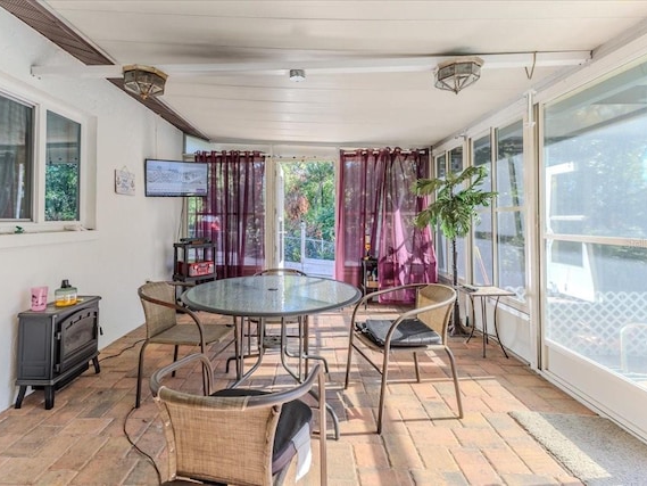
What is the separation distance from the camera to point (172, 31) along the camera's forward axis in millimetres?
2113

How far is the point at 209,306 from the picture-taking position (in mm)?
1788

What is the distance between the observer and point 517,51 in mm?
2364

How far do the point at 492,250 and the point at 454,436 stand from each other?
2279 mm

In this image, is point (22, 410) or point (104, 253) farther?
point (104, 253)

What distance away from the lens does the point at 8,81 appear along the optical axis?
2183 mm

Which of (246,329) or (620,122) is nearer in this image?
(620,122)

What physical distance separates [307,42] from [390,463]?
2457mm

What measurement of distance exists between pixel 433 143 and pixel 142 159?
12.5 feet

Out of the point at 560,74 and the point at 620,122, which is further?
the point at 560,74

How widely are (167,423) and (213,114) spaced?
11.4 ft

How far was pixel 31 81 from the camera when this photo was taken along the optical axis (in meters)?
2.31

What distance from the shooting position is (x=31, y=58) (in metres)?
2.30

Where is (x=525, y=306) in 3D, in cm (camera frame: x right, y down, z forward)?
(174, 55, 306)

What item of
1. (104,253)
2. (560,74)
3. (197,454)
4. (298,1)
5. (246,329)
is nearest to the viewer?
(197,454)

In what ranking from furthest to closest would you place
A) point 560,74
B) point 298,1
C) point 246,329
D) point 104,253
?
point 246,329, point 104,253, point 560,74, point 298,1

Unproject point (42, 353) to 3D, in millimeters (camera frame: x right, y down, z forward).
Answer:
(-1749, 687, 2155)

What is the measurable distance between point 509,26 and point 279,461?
98.1 inches

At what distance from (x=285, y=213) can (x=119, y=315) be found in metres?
2.70

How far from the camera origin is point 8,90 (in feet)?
7.26

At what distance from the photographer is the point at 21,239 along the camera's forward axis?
2199mm

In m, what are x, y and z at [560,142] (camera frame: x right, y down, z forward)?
(1.80, -0.76, 2.71)

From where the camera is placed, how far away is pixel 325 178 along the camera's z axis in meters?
5.51
